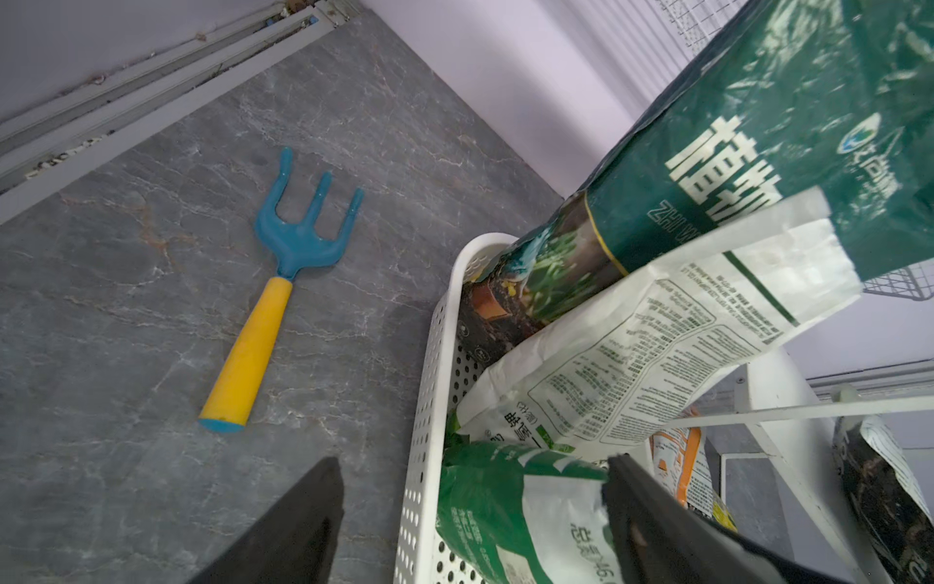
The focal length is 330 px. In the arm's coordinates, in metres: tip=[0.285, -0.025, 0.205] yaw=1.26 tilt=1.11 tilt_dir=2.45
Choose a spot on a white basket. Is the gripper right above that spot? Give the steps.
White basket: at (426, 562)
Spot straight below the gripper: (309, 481)
Error right in the picture ~ 0.047 m
Error up in the picture ~ -0.036 m
Picture right, in the arm's axes = (cos(yaw), sin(yaw)) = (cos(1.26), sin(1.26)) = (0.306, 0.952)
Picture up, in the arm's axes = (-sin(yaw), cos(yaw)) = (-0.952, 0.306)
Move = error right * picture right + error up * picture up = 0.047 * (0.306, 0.952) + (-0.036) * (-0.952, 0.306) = (0.049, 0.034) m
Target = tip + move = (0.285, -0.025) + (0.049, 0.034) = (0.334, 0.009) m
Length of the move = sqrt(0.049**2 + 0.034**2) = 0.060 m
Lined up (within 0.02 m)? 0.060 >= 0.02, so no
